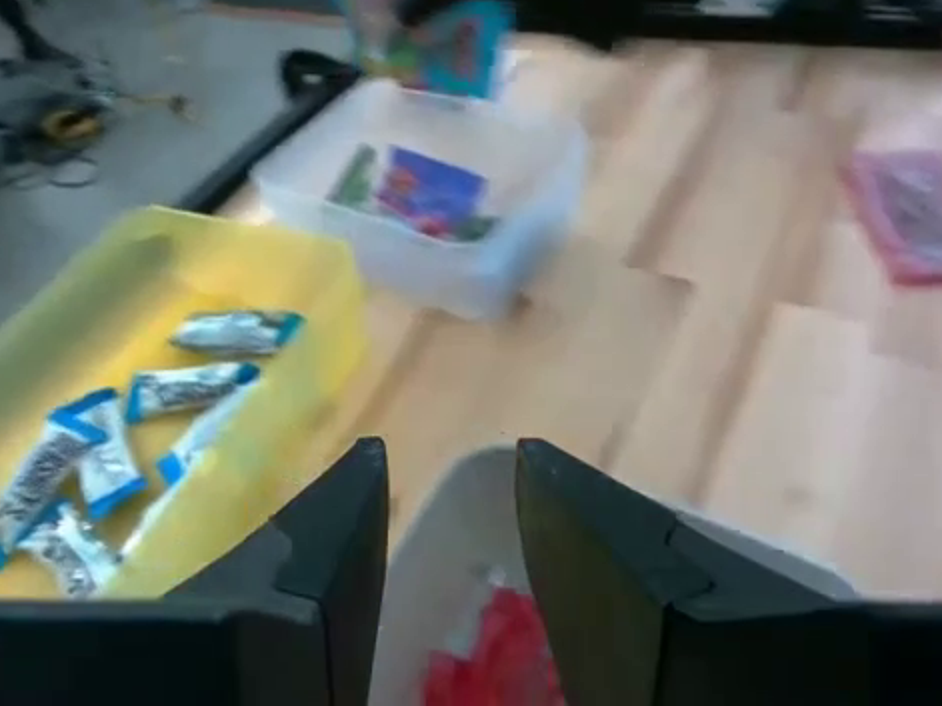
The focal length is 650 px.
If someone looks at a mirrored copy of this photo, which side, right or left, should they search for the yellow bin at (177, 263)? right
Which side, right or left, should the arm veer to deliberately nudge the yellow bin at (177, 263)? left
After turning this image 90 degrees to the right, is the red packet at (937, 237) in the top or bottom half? bottom
